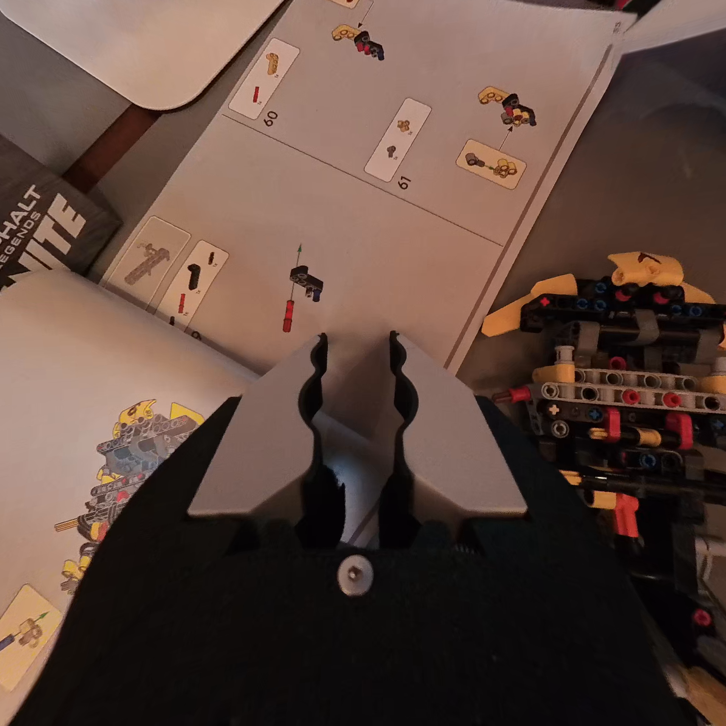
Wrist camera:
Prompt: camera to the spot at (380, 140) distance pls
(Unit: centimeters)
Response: About 17.4 cm

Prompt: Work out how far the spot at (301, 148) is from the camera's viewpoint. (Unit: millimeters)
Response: About 175 mm

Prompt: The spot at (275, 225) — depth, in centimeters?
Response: About 16.8 cm

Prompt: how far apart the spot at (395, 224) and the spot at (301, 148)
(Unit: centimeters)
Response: About 7.1 cm

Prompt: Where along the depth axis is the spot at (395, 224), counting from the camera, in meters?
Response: About 0.166 m

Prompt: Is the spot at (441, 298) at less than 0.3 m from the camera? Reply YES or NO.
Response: YES

